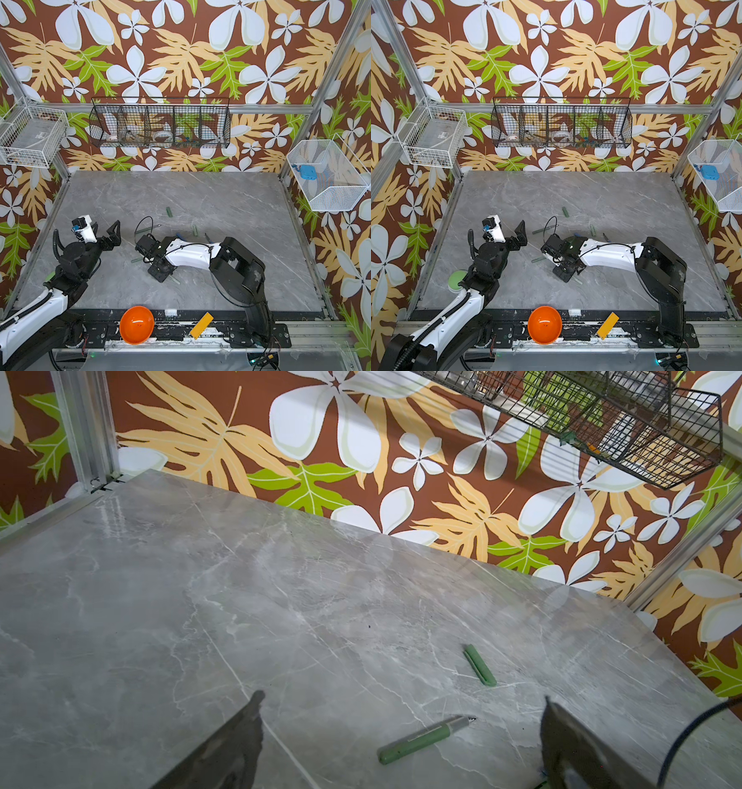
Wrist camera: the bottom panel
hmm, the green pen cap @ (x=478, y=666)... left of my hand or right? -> Right, I think.
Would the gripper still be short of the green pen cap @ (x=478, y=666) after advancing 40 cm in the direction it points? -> No
